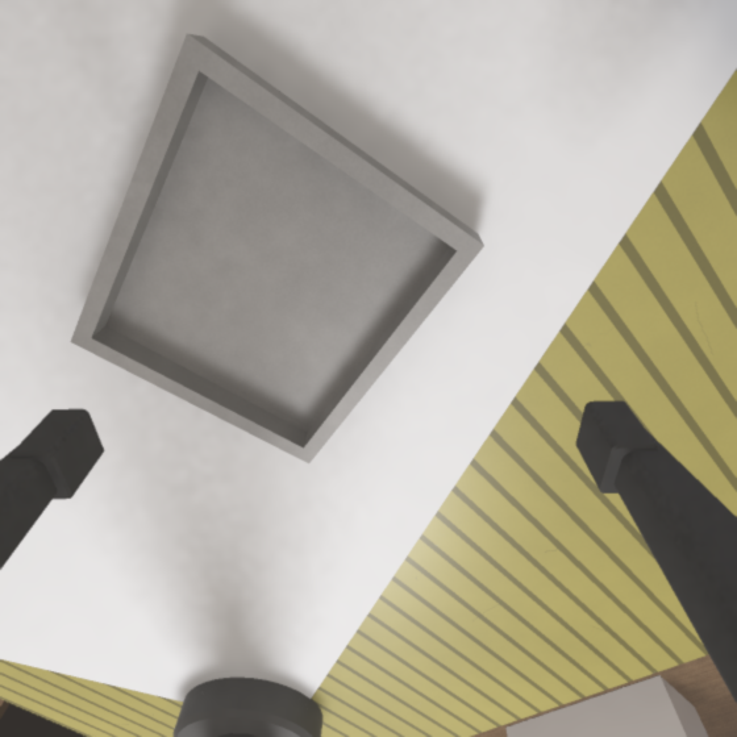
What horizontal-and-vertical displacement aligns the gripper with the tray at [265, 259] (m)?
Left 0.026 m, up 0.015 m
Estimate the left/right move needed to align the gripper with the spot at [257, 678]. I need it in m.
Left 0.060 m
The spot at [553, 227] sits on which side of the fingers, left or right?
Right
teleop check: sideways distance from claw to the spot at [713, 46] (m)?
Right 0.094 m
